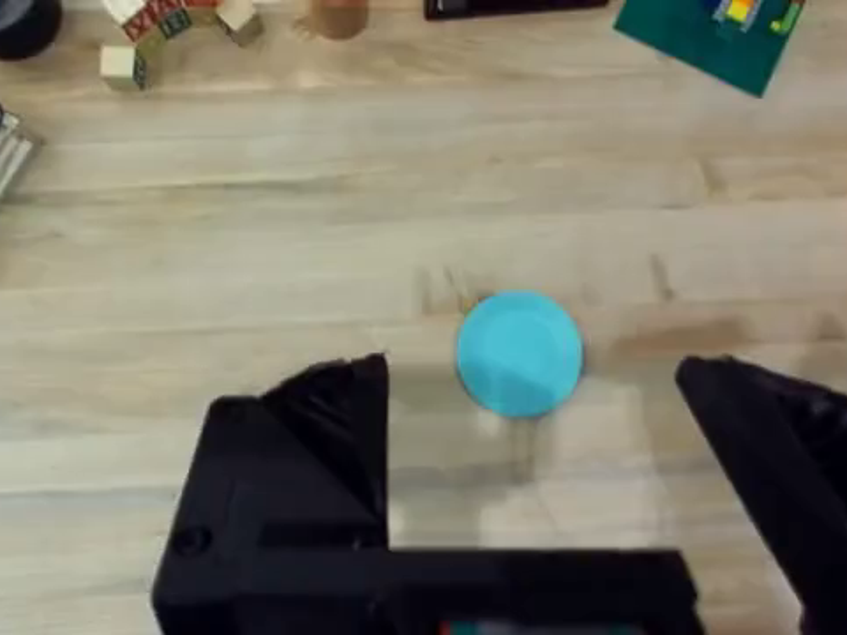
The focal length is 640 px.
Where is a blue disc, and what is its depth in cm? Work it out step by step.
Location: (521, 337)
Opposite edges: (457, 354), (583, 354)
Span in the image = 583 − 457 = 126 px
Real span ≈ 11.5 cm
Depth = focal length × real span / span in the image = 640 × 11.5 / 126 = 58.4 cm
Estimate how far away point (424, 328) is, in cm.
59.8
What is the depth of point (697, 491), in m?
0.583
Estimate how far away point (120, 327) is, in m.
0.594
